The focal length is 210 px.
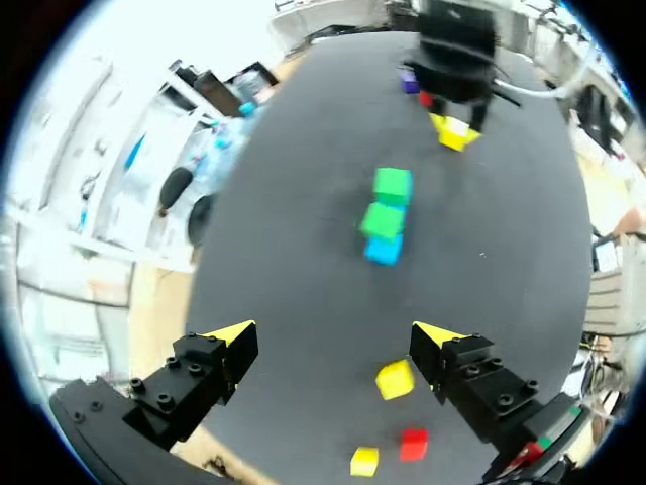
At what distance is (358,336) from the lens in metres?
0.24

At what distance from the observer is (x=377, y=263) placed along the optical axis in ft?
0.82

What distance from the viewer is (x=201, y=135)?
1.23 metres

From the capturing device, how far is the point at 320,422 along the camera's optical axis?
222mm

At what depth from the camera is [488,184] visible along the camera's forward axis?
218 mm

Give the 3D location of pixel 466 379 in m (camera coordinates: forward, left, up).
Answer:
(0.051, -0.045, -0.045)

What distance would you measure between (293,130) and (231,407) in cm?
52.7

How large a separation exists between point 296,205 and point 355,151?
0.12 metres

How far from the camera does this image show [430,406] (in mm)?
184

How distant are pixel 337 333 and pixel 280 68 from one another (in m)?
2.79

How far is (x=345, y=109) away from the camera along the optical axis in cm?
32.3

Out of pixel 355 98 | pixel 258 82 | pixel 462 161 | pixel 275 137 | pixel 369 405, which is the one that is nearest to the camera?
pixel 369 405

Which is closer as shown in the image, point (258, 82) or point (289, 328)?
point (289, 328)

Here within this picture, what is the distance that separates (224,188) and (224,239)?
113 millimetres

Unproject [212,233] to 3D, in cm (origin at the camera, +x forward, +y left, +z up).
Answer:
(36.0, 23.1, 2.4)

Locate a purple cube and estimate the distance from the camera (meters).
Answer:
(409, 83), 0.265 meters

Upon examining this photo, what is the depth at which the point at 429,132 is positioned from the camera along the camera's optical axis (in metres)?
0.26

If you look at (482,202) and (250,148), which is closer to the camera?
(482,202)
